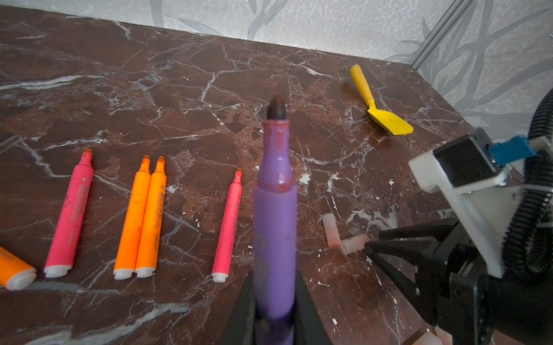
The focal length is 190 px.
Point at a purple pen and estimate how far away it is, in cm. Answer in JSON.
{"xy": [275, 191], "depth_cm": 5.3}
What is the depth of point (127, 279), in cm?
17.0
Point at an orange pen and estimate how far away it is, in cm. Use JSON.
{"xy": [127, 253], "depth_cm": 16.8}
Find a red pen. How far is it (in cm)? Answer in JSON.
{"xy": [221, 265], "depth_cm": 18.3}
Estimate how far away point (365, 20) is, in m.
0.549
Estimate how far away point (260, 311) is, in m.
0.062
